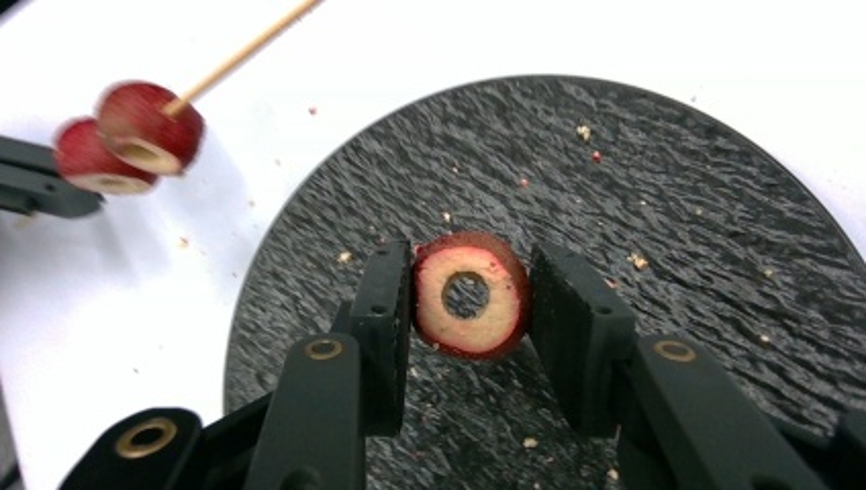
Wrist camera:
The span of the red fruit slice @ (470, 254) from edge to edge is 0.9 inches.
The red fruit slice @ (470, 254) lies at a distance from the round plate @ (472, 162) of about 3.9 inches.
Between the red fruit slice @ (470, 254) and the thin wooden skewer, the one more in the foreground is the red fruit slice.
